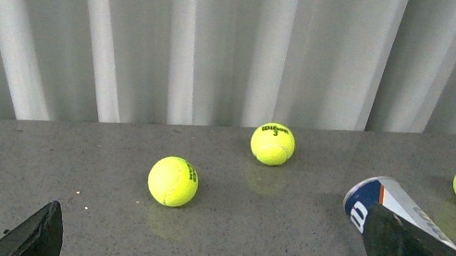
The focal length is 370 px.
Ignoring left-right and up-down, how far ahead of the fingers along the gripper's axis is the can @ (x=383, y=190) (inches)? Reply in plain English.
Along where the gripper points, the separation between its tips and the can @ (x=383, y=190) is 10.0 in.

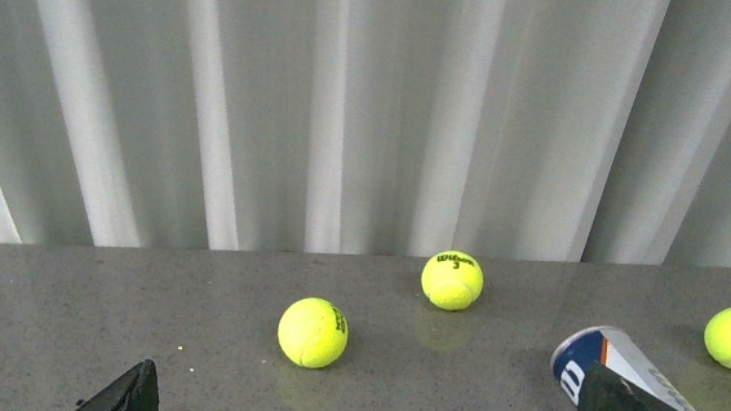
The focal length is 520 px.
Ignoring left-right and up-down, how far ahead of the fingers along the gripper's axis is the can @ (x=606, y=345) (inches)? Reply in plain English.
Along where the gripper points, the separation between its tips and the can @ (x=606, y=345) is 10.2 in.

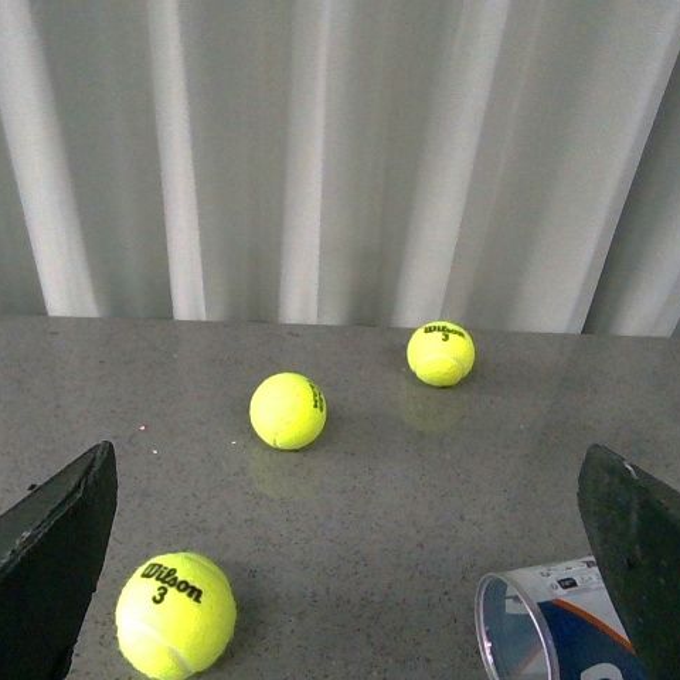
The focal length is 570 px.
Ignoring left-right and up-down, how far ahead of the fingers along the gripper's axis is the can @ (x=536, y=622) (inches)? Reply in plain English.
Along where the gripper points, the separation between its tips and the can @ (x=536, y=622) is 3.7 in.

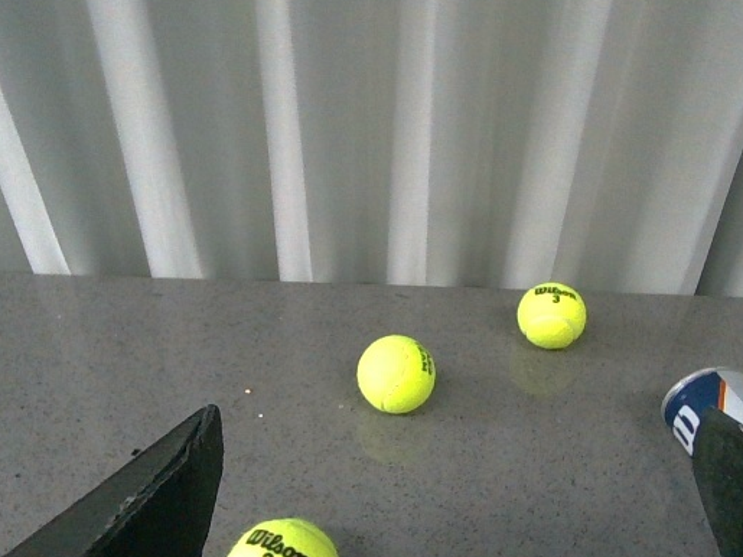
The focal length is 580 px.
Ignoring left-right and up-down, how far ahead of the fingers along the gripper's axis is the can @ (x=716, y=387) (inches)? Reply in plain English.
Along where the gripper points, the separation between its tips and the can @ (x=716, y=387) is 10.4 in.

